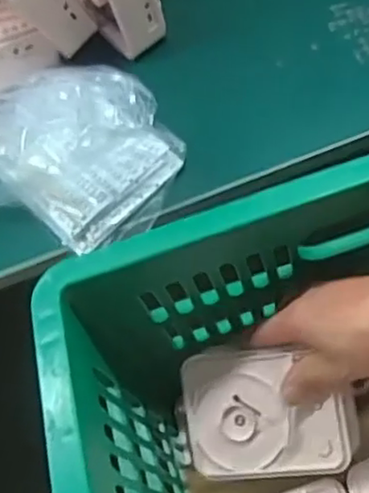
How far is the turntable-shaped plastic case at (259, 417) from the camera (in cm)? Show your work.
Edge pixels: (183, 415), (357, 415)
Physical size ≈ 13.3 cm
Size in the image = 357 − 183 = 174 px
Focal length ≈ 640 px
Depth = focal length × physical size / size in the image = 640 × 13.3 / 174 = 48.9 cm
